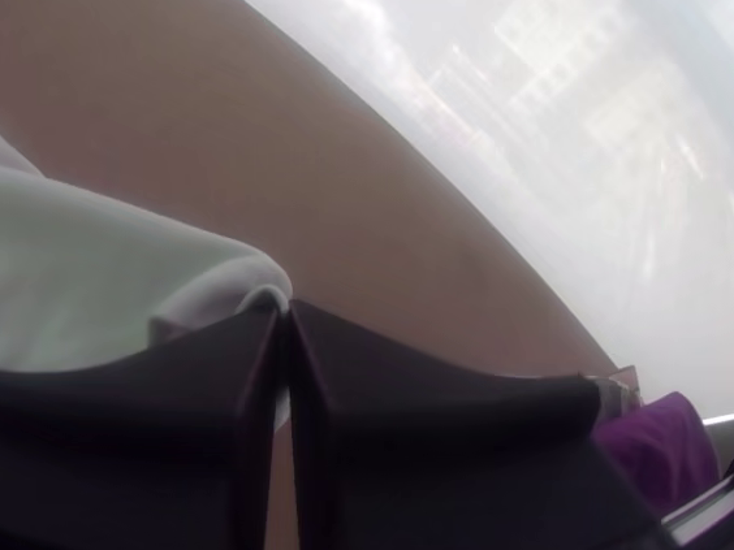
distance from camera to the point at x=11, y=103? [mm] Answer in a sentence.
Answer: In camera coordinates, the point at x=11, y=103 has a depth of 196 mm.
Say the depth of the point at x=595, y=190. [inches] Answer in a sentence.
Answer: Looking through the camera, the point at x=595, y=190 is about 18.4 in away.
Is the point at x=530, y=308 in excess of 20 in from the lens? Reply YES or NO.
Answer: NO
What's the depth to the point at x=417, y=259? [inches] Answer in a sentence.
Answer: Along the camera's viewing axis, the point at x=417, y=259 is 11.4 in out.
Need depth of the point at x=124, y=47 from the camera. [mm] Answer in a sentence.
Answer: From the viewpoint of this photo, the point at x=124, y=47 is 238 mm away.
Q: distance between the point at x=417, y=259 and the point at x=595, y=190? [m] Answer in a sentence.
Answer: In the real scene, the point at x=417, y=259 and the point at x=595, y=190 are separated by 0.305 m, point to point.
